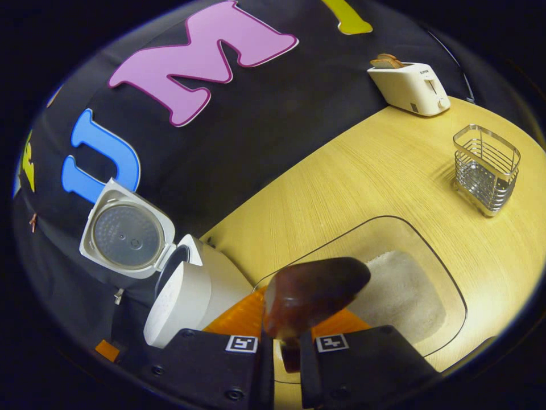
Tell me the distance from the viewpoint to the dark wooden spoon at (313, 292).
53 mm
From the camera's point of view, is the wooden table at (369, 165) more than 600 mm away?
no
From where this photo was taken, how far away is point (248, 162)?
494 mm
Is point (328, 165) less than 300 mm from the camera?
no
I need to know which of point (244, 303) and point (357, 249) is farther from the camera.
point (357, 249)
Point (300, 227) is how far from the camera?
407 mm
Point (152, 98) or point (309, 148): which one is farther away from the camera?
point (309, 148)
